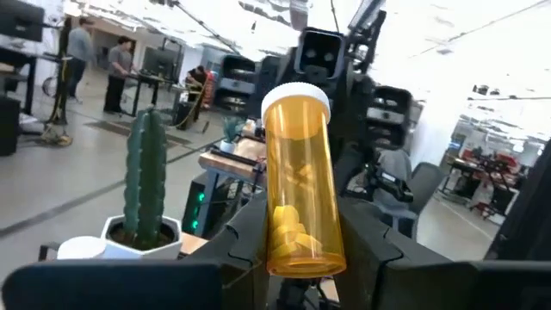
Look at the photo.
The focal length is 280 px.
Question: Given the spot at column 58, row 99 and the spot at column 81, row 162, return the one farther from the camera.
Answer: The spot at column 58, row 99.

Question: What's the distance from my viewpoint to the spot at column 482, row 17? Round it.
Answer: 3.7 m.

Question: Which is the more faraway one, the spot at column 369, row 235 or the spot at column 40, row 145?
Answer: The spot at column 40, row 145.

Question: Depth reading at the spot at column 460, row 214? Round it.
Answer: 5.1 m.

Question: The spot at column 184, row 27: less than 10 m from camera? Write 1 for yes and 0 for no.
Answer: 1

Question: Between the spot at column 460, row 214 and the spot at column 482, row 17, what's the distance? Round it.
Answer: 3.3 m.

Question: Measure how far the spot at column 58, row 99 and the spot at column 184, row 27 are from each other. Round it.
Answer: 2.3 m.

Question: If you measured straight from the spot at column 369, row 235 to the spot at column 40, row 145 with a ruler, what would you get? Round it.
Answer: 4.1 m.

